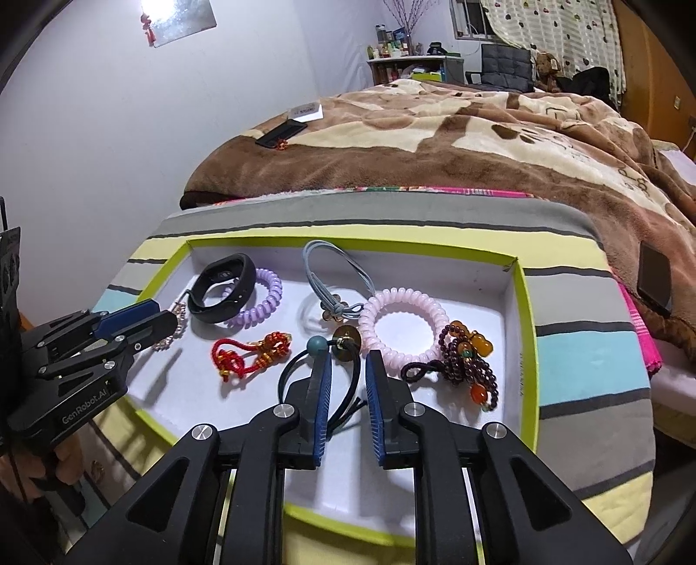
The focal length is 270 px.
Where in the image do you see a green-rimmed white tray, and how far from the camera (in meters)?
[525,314], 0.113 meters

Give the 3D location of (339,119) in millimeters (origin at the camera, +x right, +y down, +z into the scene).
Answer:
(-20, -527, 697)

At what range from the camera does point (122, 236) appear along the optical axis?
3.333ft

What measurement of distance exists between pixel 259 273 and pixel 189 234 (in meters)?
0.180

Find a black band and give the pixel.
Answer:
(224, 289)

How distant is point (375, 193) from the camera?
0.834 feet

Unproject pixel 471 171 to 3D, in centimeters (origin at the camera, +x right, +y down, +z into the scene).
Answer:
(22.1, -21.2, 40.0)

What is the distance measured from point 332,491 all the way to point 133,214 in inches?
59.66

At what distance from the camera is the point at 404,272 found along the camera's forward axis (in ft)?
0.550

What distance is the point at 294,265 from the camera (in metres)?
0.198

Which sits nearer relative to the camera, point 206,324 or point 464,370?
point 464,370

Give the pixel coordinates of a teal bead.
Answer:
(316, 346)

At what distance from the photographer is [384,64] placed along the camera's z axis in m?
1.717

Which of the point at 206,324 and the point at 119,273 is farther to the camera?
the point at 119,273

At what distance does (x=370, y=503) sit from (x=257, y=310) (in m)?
0.138

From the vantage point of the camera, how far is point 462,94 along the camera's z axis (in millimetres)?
851

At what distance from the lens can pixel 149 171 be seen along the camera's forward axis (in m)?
0.993

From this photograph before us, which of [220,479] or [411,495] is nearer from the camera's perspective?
[220,479]

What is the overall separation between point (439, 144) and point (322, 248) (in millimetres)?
473

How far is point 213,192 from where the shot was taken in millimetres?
627
